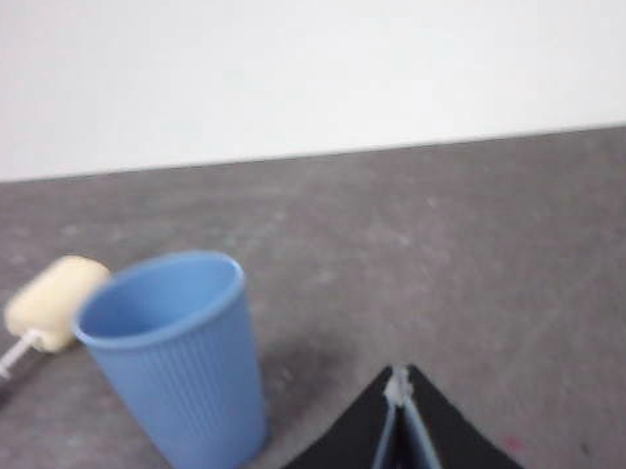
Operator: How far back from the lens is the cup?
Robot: 0.276 m
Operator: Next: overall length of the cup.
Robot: 0.121 m
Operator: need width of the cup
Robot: 0.073 m
